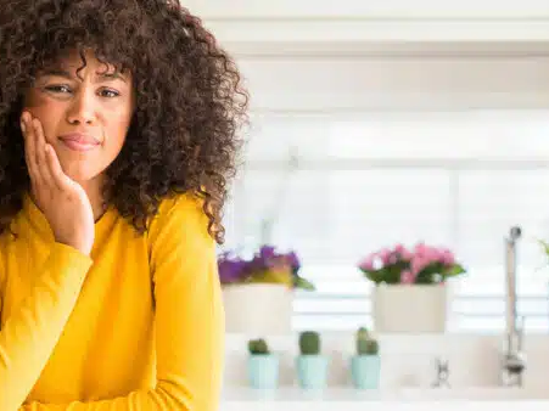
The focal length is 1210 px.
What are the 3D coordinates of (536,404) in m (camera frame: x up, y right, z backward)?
(-0.41, 0.54, -2.50)

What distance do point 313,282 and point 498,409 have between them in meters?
0.86

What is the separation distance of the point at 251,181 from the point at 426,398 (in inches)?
31.2

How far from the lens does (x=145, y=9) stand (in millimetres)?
1588

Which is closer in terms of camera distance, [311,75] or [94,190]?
[94,190]

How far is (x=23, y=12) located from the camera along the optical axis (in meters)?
1.52

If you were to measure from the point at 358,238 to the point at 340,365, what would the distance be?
40 cm

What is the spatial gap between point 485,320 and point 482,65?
69 centimetres

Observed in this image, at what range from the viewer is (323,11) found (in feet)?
9.52

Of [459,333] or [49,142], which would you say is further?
[459,333]

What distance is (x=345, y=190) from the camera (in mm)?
3278

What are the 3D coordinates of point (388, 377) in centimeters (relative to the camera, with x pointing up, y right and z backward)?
(-43, 29, -303)

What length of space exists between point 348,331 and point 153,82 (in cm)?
173

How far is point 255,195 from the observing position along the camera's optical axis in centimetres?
328

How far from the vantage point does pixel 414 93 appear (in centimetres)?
320

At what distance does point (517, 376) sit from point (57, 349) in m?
1.68

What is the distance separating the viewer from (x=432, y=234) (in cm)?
325

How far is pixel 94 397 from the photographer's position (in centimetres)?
158

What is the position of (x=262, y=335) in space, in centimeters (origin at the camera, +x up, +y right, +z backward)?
(-33, -3, -303)

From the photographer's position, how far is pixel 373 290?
3101mm

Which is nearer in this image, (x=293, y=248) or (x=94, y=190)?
(x=94, y=190)
